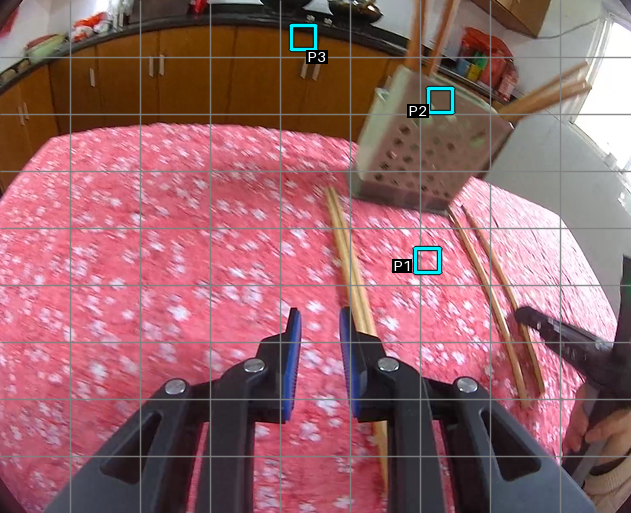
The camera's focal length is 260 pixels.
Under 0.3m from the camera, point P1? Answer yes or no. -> yes
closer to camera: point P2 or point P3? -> point P2
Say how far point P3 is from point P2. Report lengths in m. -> 1.16m
